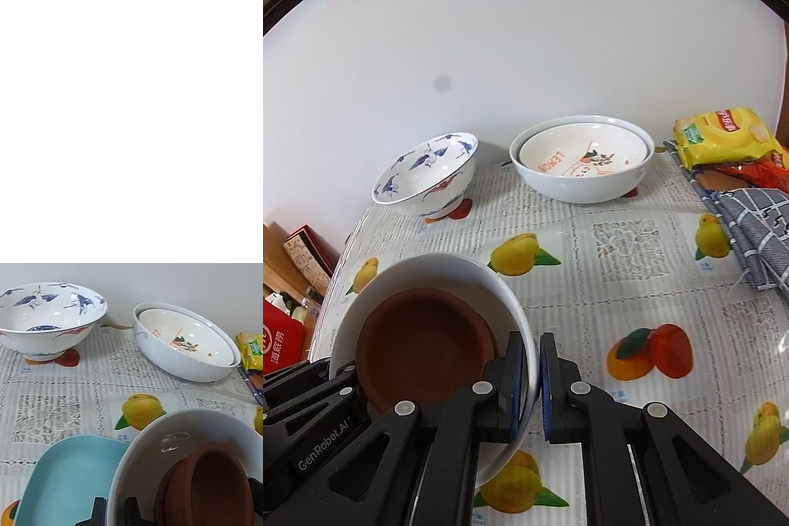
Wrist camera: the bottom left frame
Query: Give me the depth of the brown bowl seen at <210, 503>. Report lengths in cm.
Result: Roughly 11.6 cm.
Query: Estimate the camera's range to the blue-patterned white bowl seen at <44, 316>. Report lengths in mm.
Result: Roughly 343 mm.
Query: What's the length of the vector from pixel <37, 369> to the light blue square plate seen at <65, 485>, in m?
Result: Just about 0.180 m.
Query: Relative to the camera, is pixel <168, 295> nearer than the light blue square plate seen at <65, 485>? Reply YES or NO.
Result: NO
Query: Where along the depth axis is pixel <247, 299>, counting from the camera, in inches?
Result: Its depth is about 17.1 in.
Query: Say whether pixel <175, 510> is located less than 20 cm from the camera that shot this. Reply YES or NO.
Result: YES
